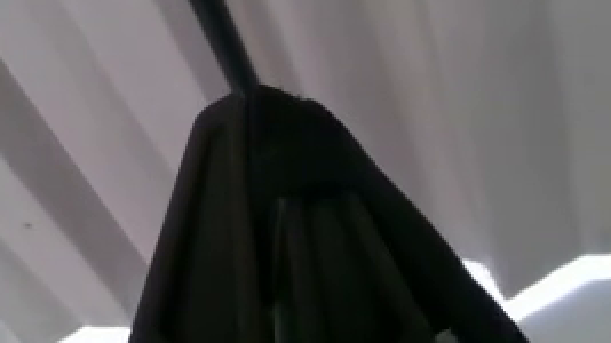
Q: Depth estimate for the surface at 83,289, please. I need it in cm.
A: roughly 142.0 cm
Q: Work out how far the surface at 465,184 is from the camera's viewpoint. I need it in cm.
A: roughly 123.5 cm
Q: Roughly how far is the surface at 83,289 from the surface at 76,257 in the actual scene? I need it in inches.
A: roughly 4.0 in
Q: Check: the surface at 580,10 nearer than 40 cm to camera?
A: no
